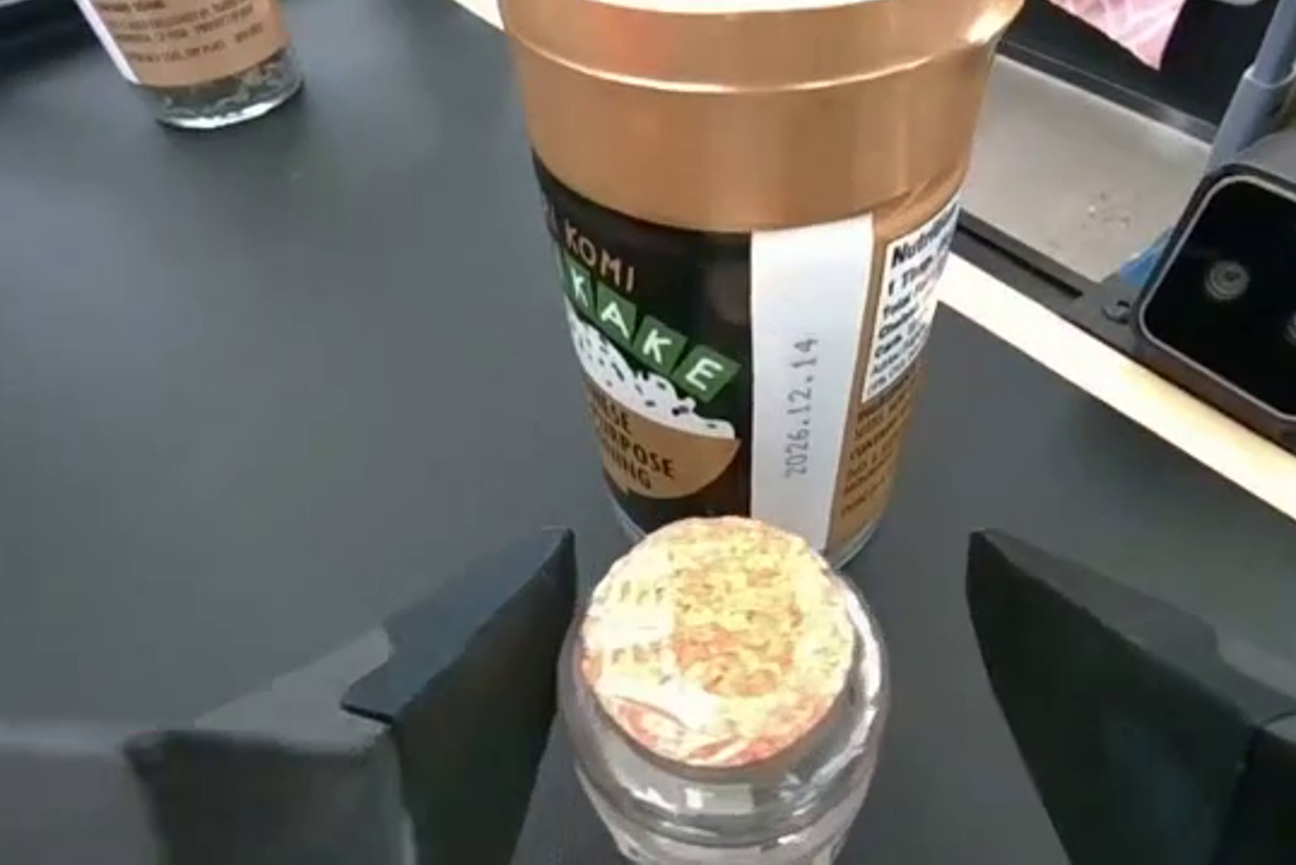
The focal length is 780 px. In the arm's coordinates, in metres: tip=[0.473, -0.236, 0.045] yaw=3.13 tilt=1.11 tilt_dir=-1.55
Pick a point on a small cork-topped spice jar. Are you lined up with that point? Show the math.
Small cork-topped spice jar: at (726, 671)
Spot straight below the gripper: (773, 707)
Offset right in the picture ~ -0.007 m
Offset up in the picture ~ -0.023 m, ignoring height (the point only appears above the landing spot because of the viewpoint)
Picture right, in the arm's axes = (cos(yaw), sin(yaw)) = (cos(3.13), sin(3.13)) = (-1.000, 0.012)
Picture up, in the arm's axes = (-sin(yaw), cos(yaw)) = (-0.012, -1.000)
Move = offset right * picture right + offset up * picture up = -0.007 * (-1.000, 0.012) + (-0.023) * (-0.012, -1.000) = (0.007, 0.023) m
New position = tip + move = (0.473, -0.236) + (0.007, 0.023) = (0.480, -0.213) m
Length of the move = sqrt(0.007**2 + 0.023**2) = 0.024 m
Lined up (within 0.02 m)? 0.024 >= 0.02, so no
